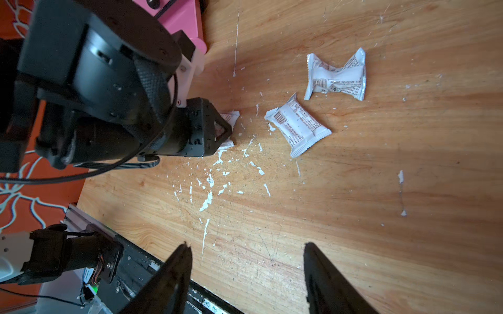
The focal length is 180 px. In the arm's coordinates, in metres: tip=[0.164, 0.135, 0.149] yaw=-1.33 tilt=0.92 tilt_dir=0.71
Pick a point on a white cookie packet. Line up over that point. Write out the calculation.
White cookie packet: pixel (302, 131)
Going straight down, the gripper lands at: (306, 234)
Offset right in the picture: about 0.011 m (measured parallel to the ground, though from here the point appears left of the landing spot)
Offset up in the picture: about 0.116 m
Picture right, in the arm's axes = (cos(yaw), sin(yaw)) = (cos(-1.33), sin(-1.33)) = (0.238, -0.971)
Picture up, in the arm's axes = (-sin(yaw), cos(yaw)) = (0.971, 0.238)
Move = offset right * picture right + offset up * picture up = 0.011 * (0.238, -0.971) + 0.116 * (0.971, 0.238) = (0.115, 0.017) m
Goal = tip + move = (0.164, 0.135) + (0.115, 0.017) = (0.279, 0.152) m
Distance to move = sqrt(0.115^2 + 0.017^2) = 0.116 m
Lined up before the move (within 0.02 m)? 0.116 >= 0.02, so no
